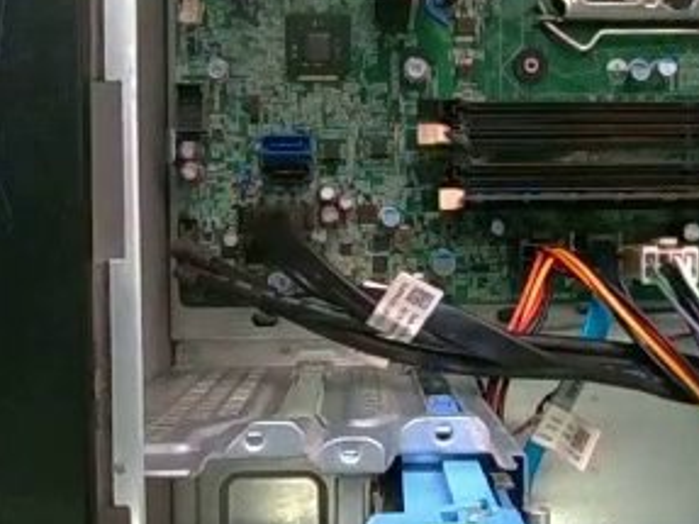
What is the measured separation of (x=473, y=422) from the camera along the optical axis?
0.677 feet

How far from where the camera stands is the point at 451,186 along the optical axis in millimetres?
306

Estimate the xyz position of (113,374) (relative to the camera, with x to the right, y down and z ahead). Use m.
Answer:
(-0.042, 0.020, 0.174)

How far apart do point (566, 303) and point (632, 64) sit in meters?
0.09

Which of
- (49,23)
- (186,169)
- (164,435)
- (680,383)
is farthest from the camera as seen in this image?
(186,169)

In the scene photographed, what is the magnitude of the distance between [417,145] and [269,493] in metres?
0.13

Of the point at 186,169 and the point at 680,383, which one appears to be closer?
the point at 680,383

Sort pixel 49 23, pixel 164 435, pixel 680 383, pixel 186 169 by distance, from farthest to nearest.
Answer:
1. pixel 186 169
2. pixel 680 383
3. pixel 164 435
4. pixel 49 23

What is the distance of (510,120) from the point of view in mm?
316

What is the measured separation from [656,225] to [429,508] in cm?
18.7

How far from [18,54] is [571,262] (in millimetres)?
178

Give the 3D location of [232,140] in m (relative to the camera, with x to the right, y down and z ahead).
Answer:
(-0.038, -0.040, 0.320)

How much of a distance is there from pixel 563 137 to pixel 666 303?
2.55 inches

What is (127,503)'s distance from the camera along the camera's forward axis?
0.17 m

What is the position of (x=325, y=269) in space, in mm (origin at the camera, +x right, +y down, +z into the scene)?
(-6, 2, 261)

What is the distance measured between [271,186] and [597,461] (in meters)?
0.15

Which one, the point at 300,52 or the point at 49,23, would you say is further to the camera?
the point at 300,52

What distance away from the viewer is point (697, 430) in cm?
34.1

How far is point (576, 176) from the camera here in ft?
1.03

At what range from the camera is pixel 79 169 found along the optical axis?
6.61 inches

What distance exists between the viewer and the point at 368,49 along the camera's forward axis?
0.32 metres

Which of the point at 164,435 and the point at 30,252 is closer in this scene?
the point at 30,252

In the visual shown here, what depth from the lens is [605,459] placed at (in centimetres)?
34.2
